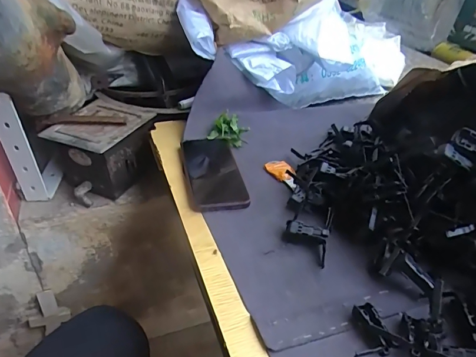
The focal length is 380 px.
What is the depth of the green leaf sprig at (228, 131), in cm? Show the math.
Endpoints: (213, 126), (243, 141)
Actual size ≈ 5.7 cm
Apparent size = √((243 - 213)² + (141 - 126)²) = 34 px
Depth = focal length × actual size / apparent size = 380 × 5.7 / 34 = 63.7 cm
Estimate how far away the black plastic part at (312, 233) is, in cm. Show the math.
Endpoints: (330, 207), (321, 268)
Actual size ≈ 7.4 cm
Apparent size = √((330 - 321)² + (268 - 207)²) = 62 px
Depth = focal length × actual size / apparent size = 380 × 7.4 / 62 = 45.4 cm
